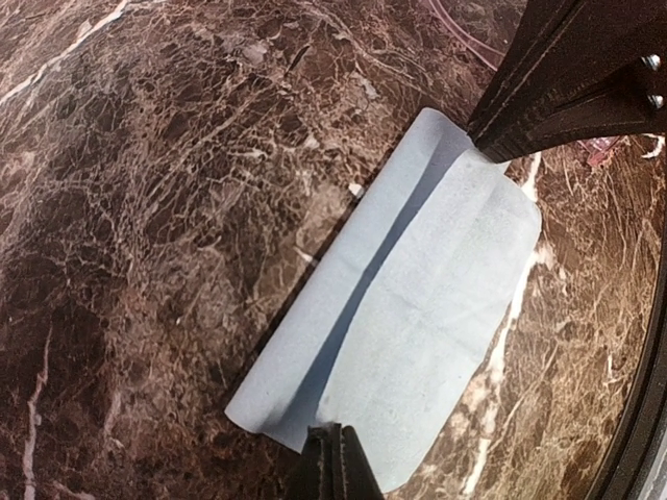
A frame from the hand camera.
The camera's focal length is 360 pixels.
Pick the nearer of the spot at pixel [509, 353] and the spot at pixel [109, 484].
the spot at pixel [109, 484]

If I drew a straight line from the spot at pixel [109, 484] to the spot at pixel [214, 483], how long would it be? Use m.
0.040 meters

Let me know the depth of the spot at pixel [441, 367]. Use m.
0.118 meters

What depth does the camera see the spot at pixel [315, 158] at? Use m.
0.128 meters

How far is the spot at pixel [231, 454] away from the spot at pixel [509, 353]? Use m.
0.108 meters

